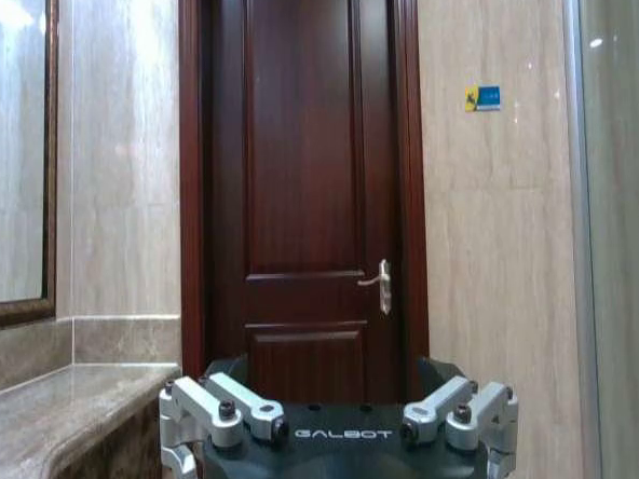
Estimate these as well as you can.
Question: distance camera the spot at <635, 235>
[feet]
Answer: About 3.8 feet.

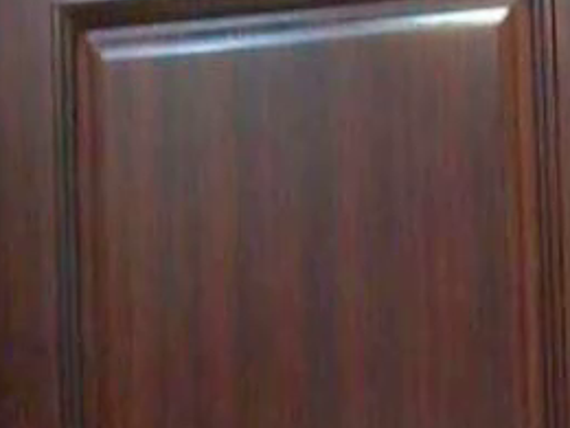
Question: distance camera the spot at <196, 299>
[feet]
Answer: About 2.1 feet.

